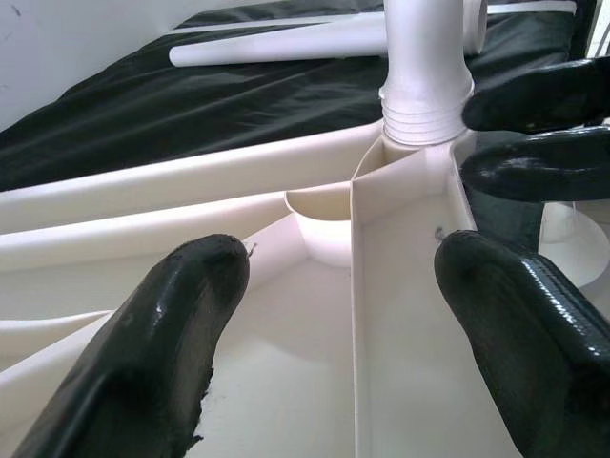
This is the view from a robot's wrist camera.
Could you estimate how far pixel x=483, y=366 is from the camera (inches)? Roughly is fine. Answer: 3
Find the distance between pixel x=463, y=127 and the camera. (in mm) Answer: 213
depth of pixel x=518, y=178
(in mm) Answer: 156
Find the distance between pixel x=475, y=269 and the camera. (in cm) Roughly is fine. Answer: 8
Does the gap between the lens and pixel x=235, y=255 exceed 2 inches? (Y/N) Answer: Y.
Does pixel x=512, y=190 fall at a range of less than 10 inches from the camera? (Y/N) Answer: Y.
